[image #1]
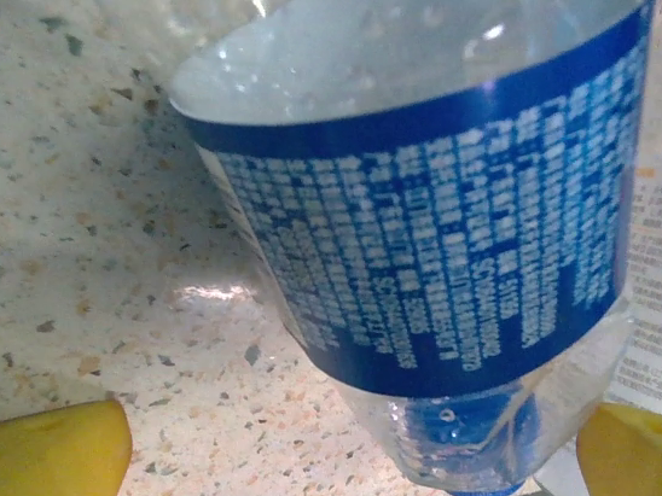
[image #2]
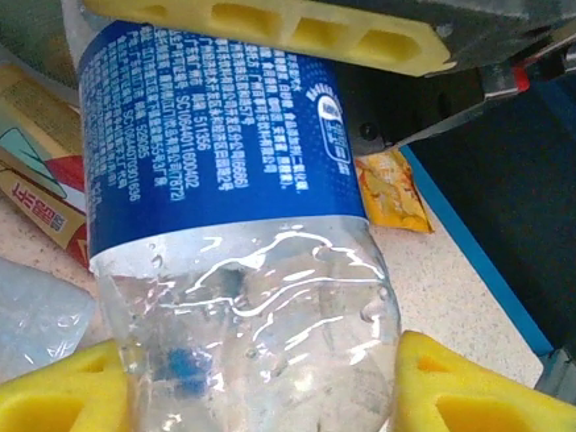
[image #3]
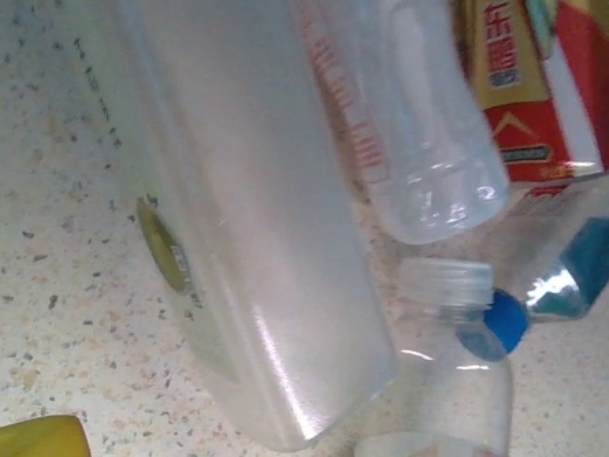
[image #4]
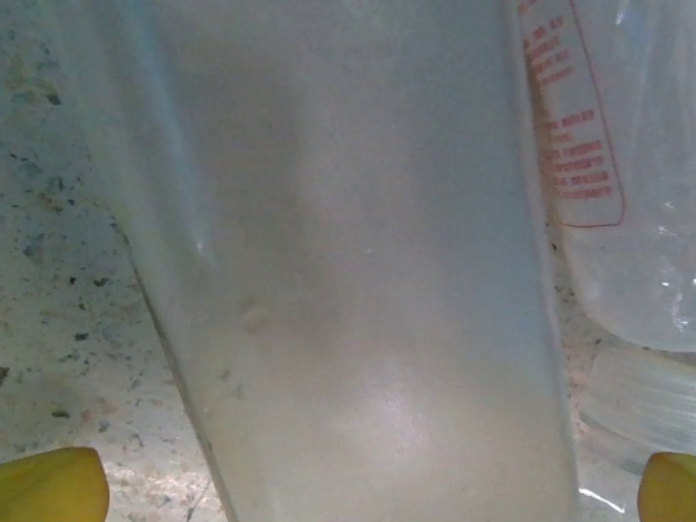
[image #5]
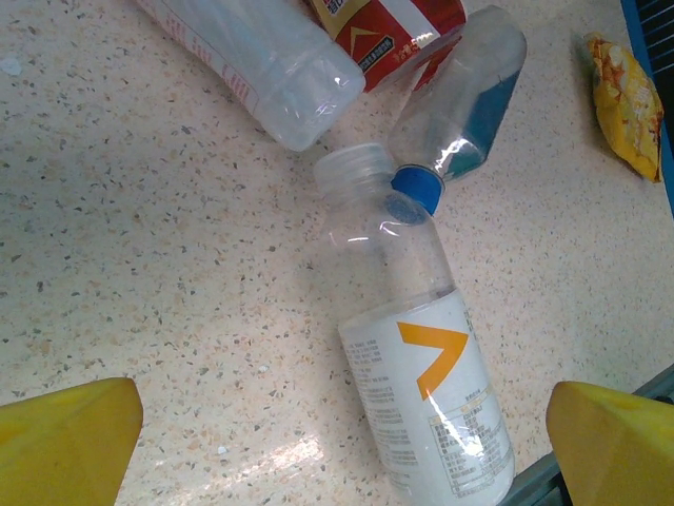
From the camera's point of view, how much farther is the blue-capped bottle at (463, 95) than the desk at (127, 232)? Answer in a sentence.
Behind the desk at (127, 232), at a greater camera distance, sits the blue-capped bottle at (463, 95), by 6.0 cm.
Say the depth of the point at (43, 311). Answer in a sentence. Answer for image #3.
The distance between the lens and the point at (43, 311) is 16.9 cm.
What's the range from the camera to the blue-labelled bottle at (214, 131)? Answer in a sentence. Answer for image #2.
The blue-labelled bottle at (214, 131) lies at roughly 8.1 cm from the camera.
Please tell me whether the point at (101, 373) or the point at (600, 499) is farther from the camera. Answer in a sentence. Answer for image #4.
Of the point at (101, 373) and the point at (600, 499), the one farther from the camera is the point at (600, 499).
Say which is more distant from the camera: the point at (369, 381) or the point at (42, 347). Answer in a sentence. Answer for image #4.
From the camera's viewpoint, the farther of the point at (369, 381) and the point at (42, 347) is the point at (369, 381).
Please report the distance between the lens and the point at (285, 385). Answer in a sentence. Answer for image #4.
The estimated depth of the point at (285, 385) from the camera is 12.1 cm.
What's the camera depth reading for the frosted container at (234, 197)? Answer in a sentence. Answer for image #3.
The z-distance from the camera to the frosted container at (234, 197) is 14.4 cm.
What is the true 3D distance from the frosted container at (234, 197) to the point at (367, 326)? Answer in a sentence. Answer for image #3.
Measured in 3D, the distance from the frosted container at (234, 197) to the point at (367, 326) is 6.2 cm.
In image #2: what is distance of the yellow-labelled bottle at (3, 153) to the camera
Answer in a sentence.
The yellow-labelled bottle at (3, 153) lies at roughly 28.0 cm from the camera.
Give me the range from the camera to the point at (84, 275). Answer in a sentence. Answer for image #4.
The picture puts the point at (84, 275) at a depth of 10.2 cm.
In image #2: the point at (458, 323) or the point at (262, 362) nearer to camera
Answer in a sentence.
Measured from the camera, the closer of the point at (458, 323) and the point at (262, 362) is the point at (262, 362).
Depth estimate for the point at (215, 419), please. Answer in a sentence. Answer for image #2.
The point at (215, 419) lies at roughly 7.5 cm from the camera.
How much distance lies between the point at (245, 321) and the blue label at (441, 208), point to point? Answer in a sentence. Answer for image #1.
The estimated distance from the blue label at (441, 208) to the point at (245, 321) is 6.4 cm.
